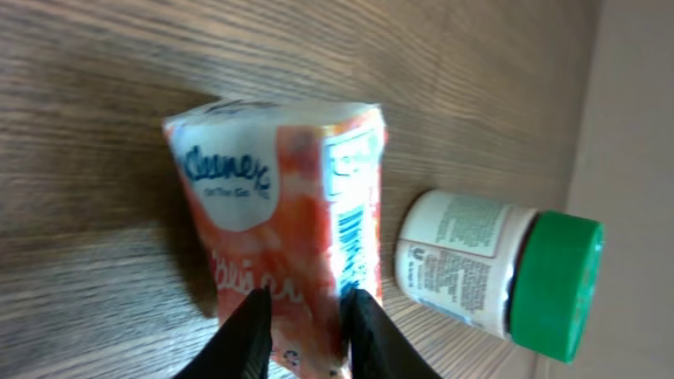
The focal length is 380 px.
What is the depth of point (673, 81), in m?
0.495
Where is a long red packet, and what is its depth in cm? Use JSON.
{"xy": [279, 160], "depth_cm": 7.9}
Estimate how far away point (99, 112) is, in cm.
9.4
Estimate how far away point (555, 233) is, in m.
0.164
